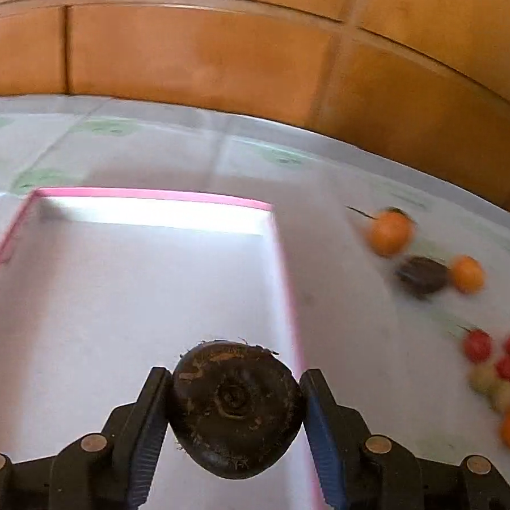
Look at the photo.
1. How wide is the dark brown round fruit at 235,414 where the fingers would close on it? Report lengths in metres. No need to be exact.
0.04 m
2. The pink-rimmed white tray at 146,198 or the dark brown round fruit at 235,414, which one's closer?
the dark brown round fruit
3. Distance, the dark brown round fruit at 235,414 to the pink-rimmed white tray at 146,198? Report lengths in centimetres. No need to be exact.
19 cm
